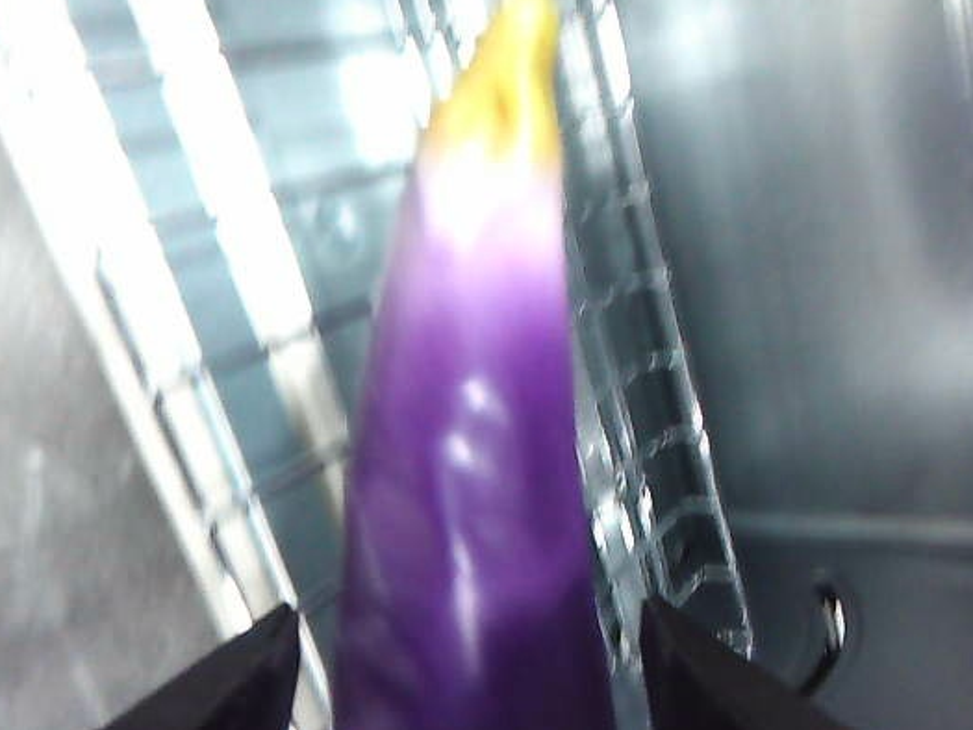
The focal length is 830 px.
what's the in-plane offset to the eggplant at (473, 540) from the tool tip's line
1. left by 0.0cm / down by 2.4cm
2. left by 0.0cm / up by 2.4cm
=> 2
Where along the depth axis is the eggplant at (473, 540), counting from the camera?
1. 6.5cm
2. 22.5cm
3. 14.9cm
4. 9.8cm
=> 4
